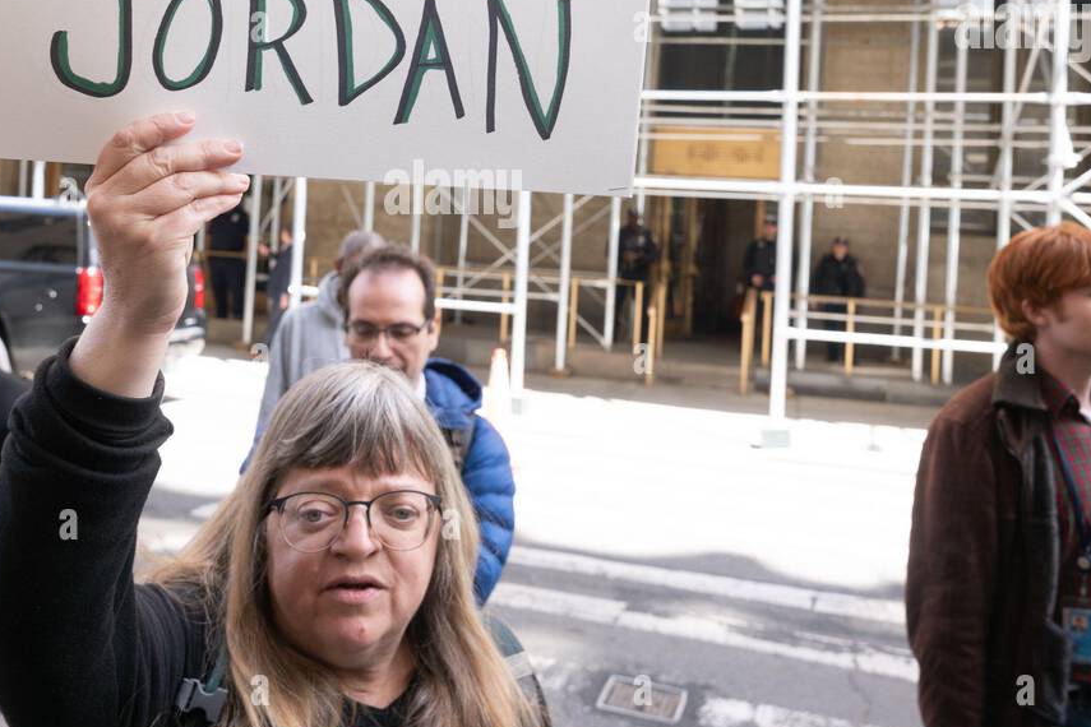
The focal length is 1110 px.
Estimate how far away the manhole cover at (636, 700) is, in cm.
425.4
